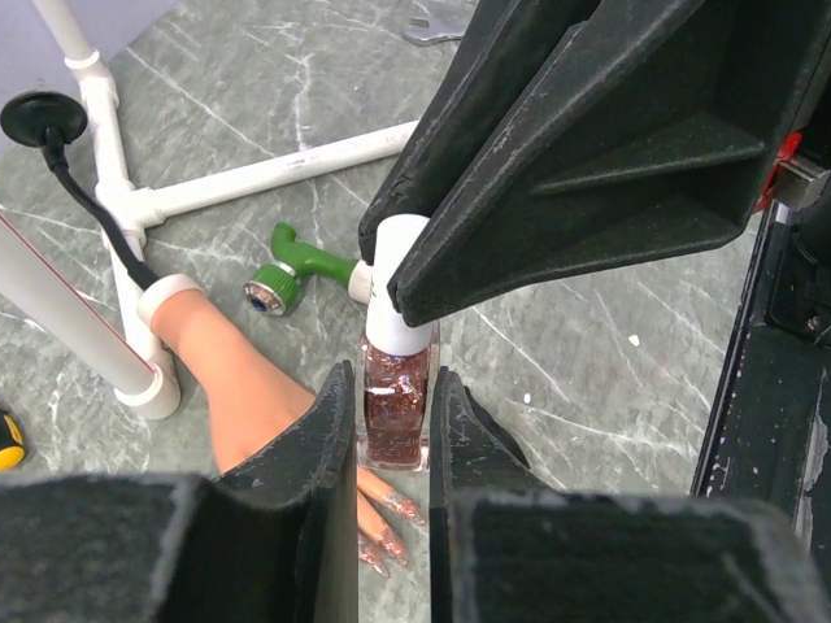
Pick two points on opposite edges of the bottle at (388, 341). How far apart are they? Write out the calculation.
True size: about 1.8 cm
Endpoints: (362, 340), (434, 343)
Apparent size = sqrt((434 - 362)^2 + (343 - 340)^2) = 72 px
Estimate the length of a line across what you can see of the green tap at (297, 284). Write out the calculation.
True size: about 6.6 cm
Endpoints: (283, 314), (316, 246)
Apparent size = sqrt((316 - 283)^2 + (314 - 246)^2) = 76 px
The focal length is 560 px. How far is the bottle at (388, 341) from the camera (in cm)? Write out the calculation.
Distance from the camera = focal length * true size / apparent size = 560 * 1.8 / 72 = 14.0 cm
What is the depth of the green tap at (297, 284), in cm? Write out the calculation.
Distance from the camera = focal length * true size / apparent size = 560 * 6.6 / 76 = 48.6 cm
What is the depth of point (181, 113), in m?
0.588
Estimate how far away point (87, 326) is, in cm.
31.1
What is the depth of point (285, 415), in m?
0.387
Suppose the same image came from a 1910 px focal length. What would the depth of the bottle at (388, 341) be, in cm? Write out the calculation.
Distance from the camera = focal length * true size / apparent size = 1910 * 1.8 / 72 = 47.8 cm
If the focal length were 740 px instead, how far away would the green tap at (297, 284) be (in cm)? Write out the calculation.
Distance from the camera = focal length * true size / apparent size = 740 * 6.6 / 76 = 64.3 cm
